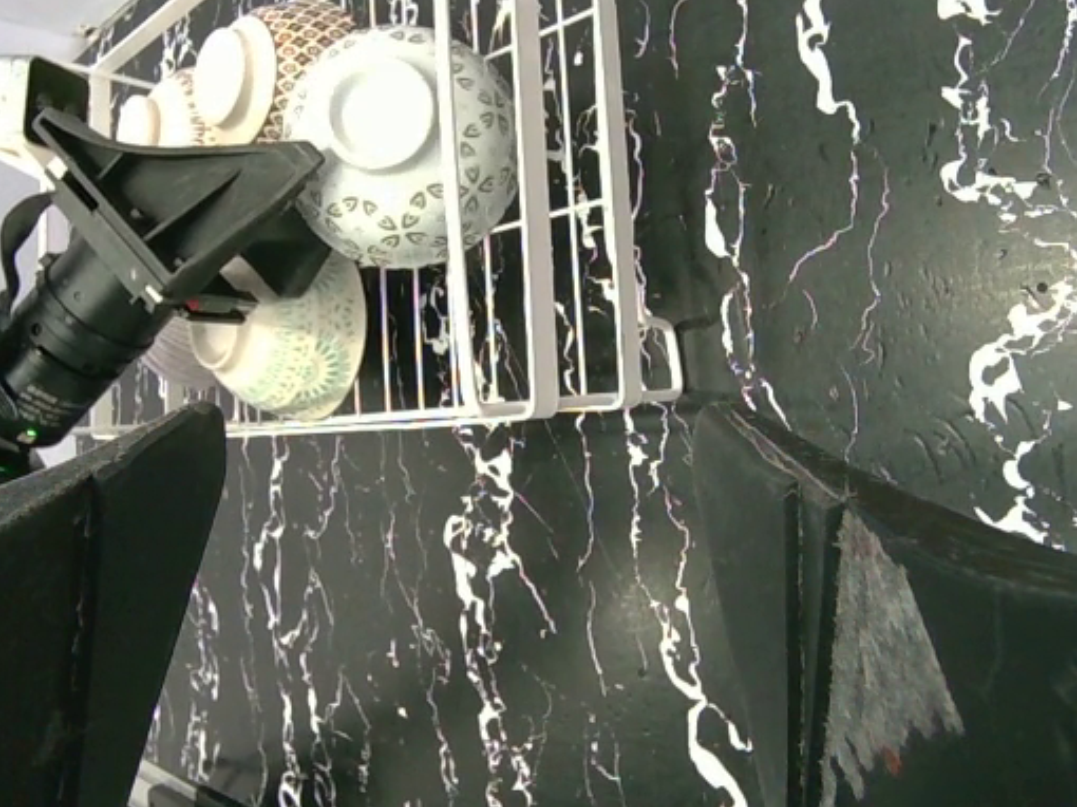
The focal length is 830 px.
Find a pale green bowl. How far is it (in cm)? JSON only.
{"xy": [281, 339], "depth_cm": 43.2}
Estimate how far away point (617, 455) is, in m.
0.397
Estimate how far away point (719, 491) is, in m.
0.134
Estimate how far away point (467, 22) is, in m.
0.475
